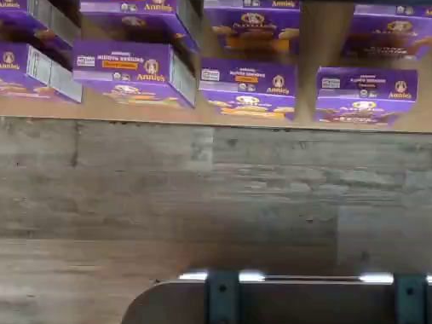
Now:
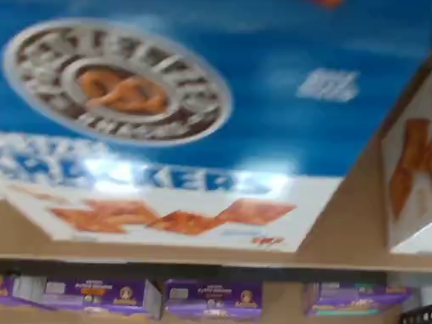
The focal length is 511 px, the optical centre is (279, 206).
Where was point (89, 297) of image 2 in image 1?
[243, 85]
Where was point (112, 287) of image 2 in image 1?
[264, 76]
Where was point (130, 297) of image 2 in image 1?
[283, 86]
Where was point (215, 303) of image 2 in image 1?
[368, 93]
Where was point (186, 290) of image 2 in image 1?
[337, 80]
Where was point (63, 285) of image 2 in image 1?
[217, 72]
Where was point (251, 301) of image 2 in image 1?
[406, 92]
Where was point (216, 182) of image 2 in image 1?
out of view
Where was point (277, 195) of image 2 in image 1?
out of view
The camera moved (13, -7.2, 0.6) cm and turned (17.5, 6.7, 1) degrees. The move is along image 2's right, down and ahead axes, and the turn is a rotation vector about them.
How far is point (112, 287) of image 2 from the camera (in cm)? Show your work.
Same point in image 1: (264, 76)
Lens distortion: small
Corrected for the turn = (264, 76) rotated by (-17.5, -6.7, -1) degrees = (204, 235)
Disparity in x = 204 - 112 = 92 px
Pixels from centre = 204 - 279 = -75 px
Depth = (focal length * move right - pixels from centre * move ahead) / disparity = (511 * 13 - (-75) * 0.6) / 92 = (6643 - (-45)) / 92 = 6688 / 92 = 72.7 cm
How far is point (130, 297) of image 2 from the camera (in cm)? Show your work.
Same point in image 1: (283, 86)
Lens distortion: small
Corrected for the turn = (283, 86) rotated by (-17.5, -6.7, -1) degrees = (222, 245)
Disparity in x = 222 - 130 = 92 px
Pixels from centre = 222 - 279 = -57 px
Depth = (focal length * move right - pixels from centre * move ahead) / disparity = (511 * 13 - (-57) * 0.6) / 92 = (6643 - (-34.2)) / 92 = 6677.2 / 92 = 72.6 cm
